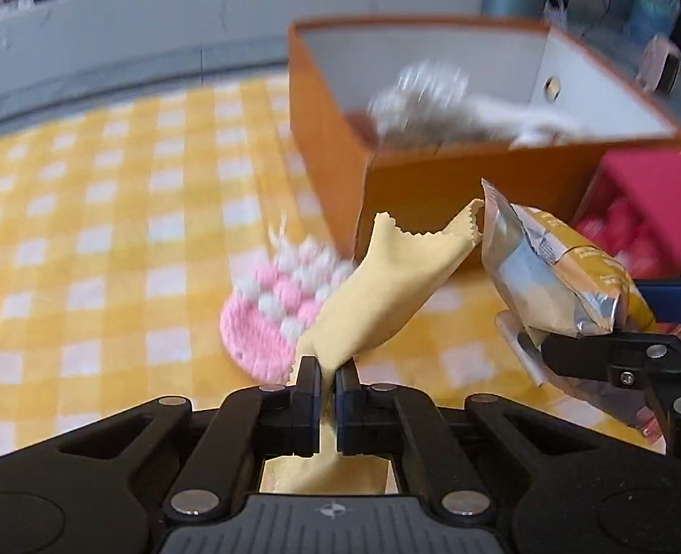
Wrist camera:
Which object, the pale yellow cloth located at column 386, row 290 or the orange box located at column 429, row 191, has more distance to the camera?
orange box
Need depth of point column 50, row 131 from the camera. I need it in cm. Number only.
43.4
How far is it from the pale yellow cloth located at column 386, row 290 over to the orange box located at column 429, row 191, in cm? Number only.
13.3
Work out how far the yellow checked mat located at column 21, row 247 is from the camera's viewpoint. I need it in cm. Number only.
32.6
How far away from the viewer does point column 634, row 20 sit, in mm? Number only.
1843
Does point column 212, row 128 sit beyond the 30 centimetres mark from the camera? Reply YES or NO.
YES.
